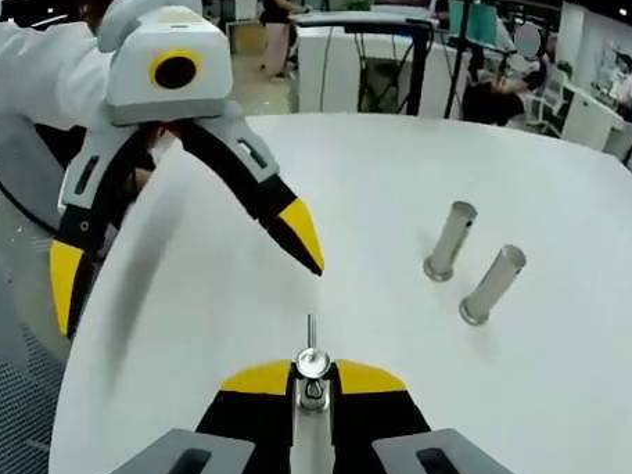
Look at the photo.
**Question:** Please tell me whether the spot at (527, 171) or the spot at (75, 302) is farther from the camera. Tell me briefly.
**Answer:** The spot at (527, 171) is further.

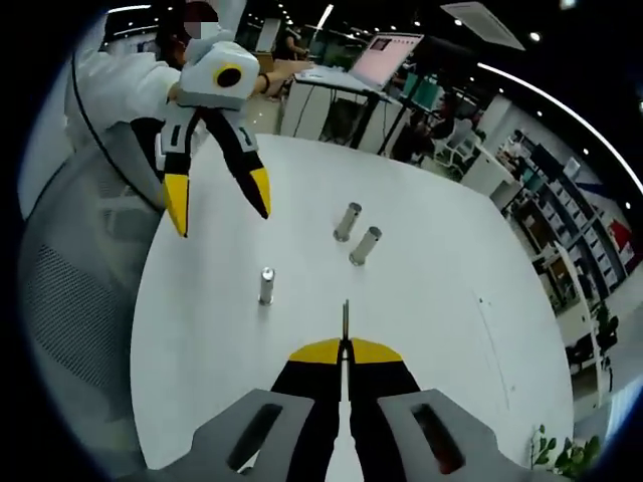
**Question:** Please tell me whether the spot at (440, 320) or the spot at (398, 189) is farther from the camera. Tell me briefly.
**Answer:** The spot at (398, 189) is further.

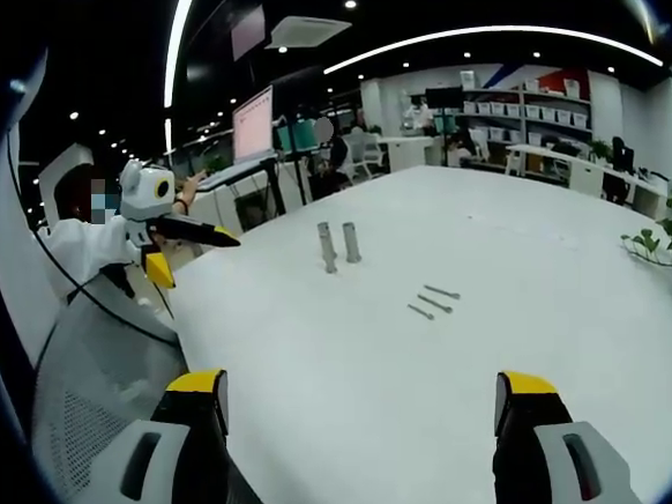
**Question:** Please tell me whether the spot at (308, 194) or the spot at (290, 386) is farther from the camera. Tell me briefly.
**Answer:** The spot at (308, 194) is further.

